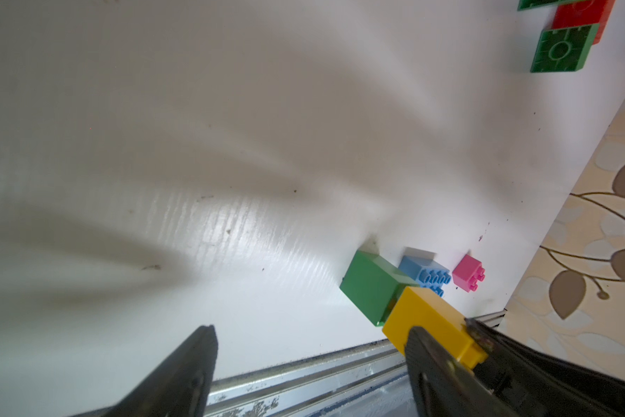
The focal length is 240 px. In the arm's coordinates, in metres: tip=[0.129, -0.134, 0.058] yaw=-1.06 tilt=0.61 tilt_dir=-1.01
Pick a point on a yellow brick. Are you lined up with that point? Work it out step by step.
Yellow brick: at (421, 309)
Spot straight below the gripper: (262, 270)
Offset right in the picture ≈ 0.073 m
Offset up in the picture ≈ -0.025 m
Picture right, in the arm's axes = (cos(yaw), sin(yaw)) = (cos(-1.06), sin(-1.06)) = (0.489, -0.872)
Picture up, in the arm's axes = (-sin(yaw), cos(yaw)) = (0.872, 0.489)
Move = offset right * picture right + offset up * picture up = 0.073 * (0.489, -0.872) + (-0.025) * (0.872, 0.489) = (0.014, -0.076) m
New position = tip + move = (0.129, -0.134) + (0.014, -0.076) = (0.143, -0.210) m
Length of the move = sqrt(0.014^2 + (-0.076)^2) = 0.077 m
Lined up (within 0.02 m)? 0.077 >= 0.02, so no
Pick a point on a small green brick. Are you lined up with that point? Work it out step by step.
Small green brick: at (374, 282)
Spot straight below the gripper: (262, 270)
Offset right in the picture ≈ 0.069 m
Offset up in the picture ≈ -0.028 m
Picture right, in the arm's axes = (cos(yaw), sin(yaw)) = (cos(-1.06), sin(-1.06)) = (0.489, -0.872)
Picture up, in the arm's axes = (-sin(yaw), cos(yaw)) = (0.872, 0.489)
Move = offset right * picture right + offset up * picture up = 0.069 * (0.489, -0.872) + (-0.028) * (0.872, 0.489) = (0.009, -0.074) m
New position = tip + move = (0.129, -0.134) + (0.009, -0.074) = (0.138, -0.208) m
Length of the move = sqrt(0.009^2 + (-0.074)^2) = 0.075 m
Lined up (within 0.02 m)? 0.075 >= 0.02, so no
